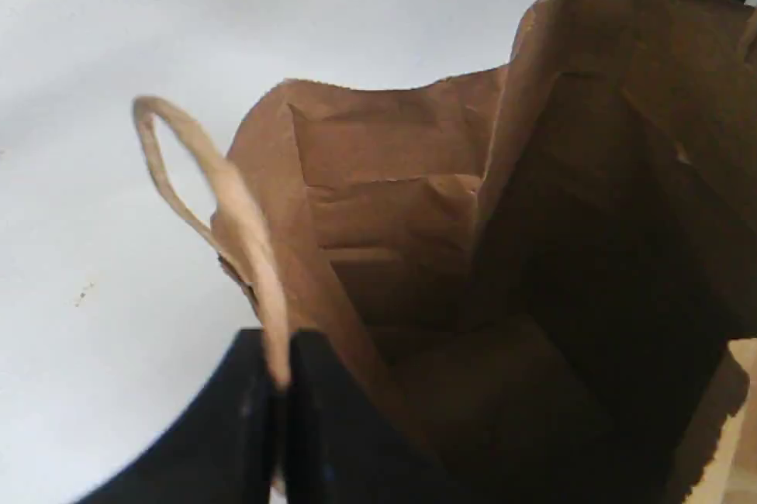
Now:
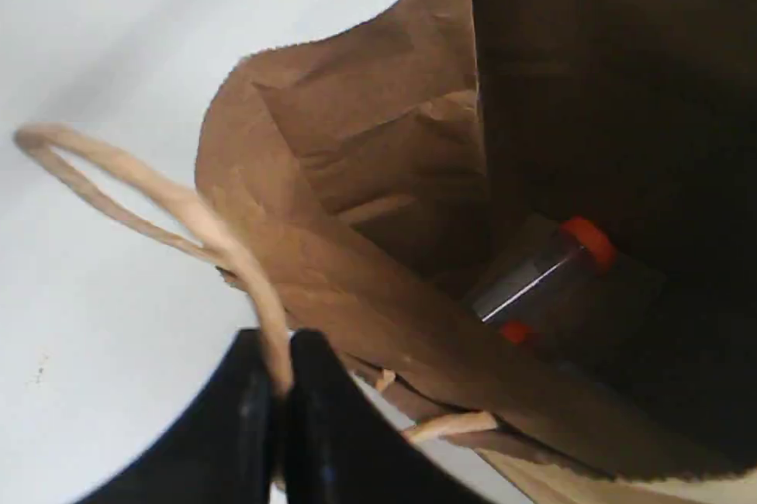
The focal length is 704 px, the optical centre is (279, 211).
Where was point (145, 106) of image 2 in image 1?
[247, 80]
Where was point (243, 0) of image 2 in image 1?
[369, 10]
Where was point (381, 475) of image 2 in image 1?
on the gripper
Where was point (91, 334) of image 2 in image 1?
[138, 278]
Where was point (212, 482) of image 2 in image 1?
on the gripper
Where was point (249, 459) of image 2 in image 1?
on the gripper
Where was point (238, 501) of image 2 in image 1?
on the gripper
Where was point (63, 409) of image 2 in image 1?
[94, 338]
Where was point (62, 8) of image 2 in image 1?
out of view
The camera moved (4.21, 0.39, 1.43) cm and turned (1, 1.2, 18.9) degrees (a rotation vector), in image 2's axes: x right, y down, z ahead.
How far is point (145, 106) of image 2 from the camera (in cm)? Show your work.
Same point in image 1: (247, 80)
Lens distortion: small
Without the rotation = (247, 80) rotated by (-1, -1.2, -18.9) degrees = (194, 112)
Parallax in x = 194 - 145 = 49 px
Pixels from centre = 194 - 279 = -85 px
Depth = (focal length × move right - pixels from centre × move ahead) / parallax = (704 × 4.21 - (-85) × 1.43) / 49 = (2963.84 - (-121.55)) / 49 = 3085.39 / 49 = 63.0 cm
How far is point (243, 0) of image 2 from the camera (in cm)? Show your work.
Same point in image 1: (369, 10)
Lens distortion: small
Without the rotation = (369, 10) rotated by (-1, -1.2, -18.9) degrees = (286, 8)
Parallax in x = 286 - 243 = 43 px
Pixels from centre = 286 - 279 = 7 px
Depth = (focal length × move right - pixels from centre × move ahead) / parallax = (704 × 4.21 - 7 × 1.43) / 43 = (2963.84 - 10.01) / 43 = 2953.83 / 43 = 68.7 cm
